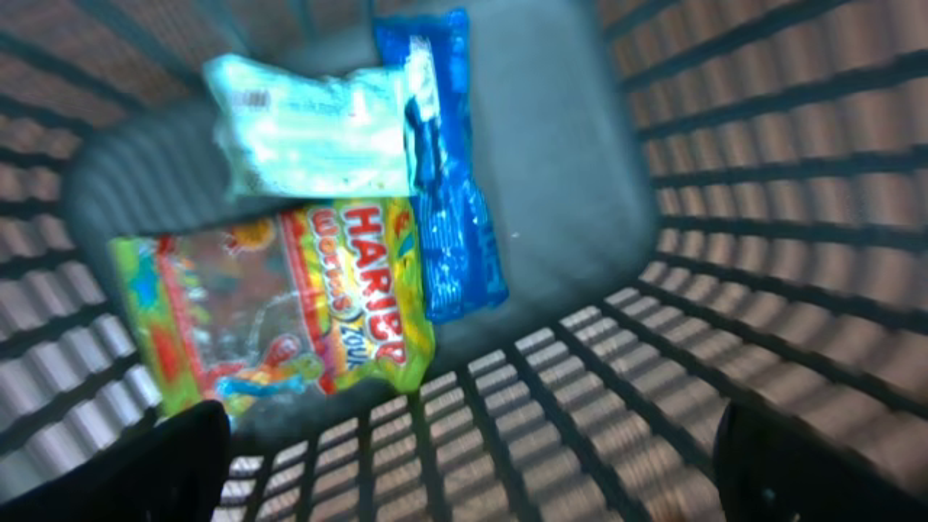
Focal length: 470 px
Is the list [the colourful packet at (x=276, y=302), the blue snack packet at (x=421, y=42)] already sorted by image x from largest to smallest, with x growing rightward? no
From which side of the photo should a sideways-moving cover start so that the blue snack packet at (x=421, y=42) stays visible longer than the colourful packet at (x=276, y=302), left or right? left
